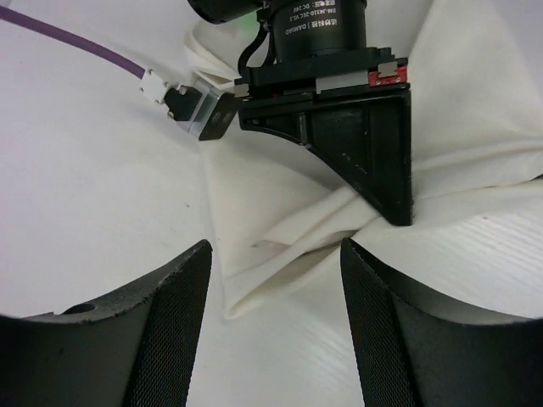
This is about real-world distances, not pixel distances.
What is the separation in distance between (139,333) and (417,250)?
19.3 cm

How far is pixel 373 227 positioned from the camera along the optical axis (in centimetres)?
23.1

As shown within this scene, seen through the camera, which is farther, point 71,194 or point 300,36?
point 71,194

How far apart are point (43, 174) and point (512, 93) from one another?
0.407m

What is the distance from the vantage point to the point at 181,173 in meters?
0.282

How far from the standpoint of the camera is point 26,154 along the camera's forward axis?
1.115ft

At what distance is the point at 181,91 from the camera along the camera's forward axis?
0.224 m

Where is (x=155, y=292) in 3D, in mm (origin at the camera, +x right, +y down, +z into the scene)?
(-32, 23, 88)

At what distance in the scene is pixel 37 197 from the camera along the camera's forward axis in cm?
32.5

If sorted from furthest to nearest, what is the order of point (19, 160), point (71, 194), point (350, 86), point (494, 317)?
point (19, 160) → point (71, 194) → point (350, 86) → point (494, 317)

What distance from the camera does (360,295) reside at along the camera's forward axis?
0.113 metres

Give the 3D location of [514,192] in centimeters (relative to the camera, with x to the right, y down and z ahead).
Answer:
(15.3, -0.8, 21.1)

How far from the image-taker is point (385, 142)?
192mm

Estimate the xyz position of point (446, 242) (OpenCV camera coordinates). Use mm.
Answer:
(112, 25, 217)

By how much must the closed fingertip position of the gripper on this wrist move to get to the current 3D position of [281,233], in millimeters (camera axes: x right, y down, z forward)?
(5, 3, 100)

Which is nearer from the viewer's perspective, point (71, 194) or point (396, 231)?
point (396, 231)

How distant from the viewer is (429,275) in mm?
216

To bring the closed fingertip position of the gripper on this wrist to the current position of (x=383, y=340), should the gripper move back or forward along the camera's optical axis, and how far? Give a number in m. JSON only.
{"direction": "back", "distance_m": 0.060}

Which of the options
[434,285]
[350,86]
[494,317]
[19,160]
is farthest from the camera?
[19,160]

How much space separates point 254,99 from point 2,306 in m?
0.318

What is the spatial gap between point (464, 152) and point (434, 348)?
0.200m

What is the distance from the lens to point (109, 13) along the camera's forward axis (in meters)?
0.338

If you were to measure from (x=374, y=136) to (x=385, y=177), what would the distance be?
0.083ft

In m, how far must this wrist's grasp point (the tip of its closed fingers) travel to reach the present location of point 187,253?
0.040

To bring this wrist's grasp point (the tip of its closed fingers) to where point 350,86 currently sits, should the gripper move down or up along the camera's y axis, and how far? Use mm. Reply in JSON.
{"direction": "up", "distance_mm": 84}

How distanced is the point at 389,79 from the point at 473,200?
0.103 meters

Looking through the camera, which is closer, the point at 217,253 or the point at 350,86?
the point at 350,86
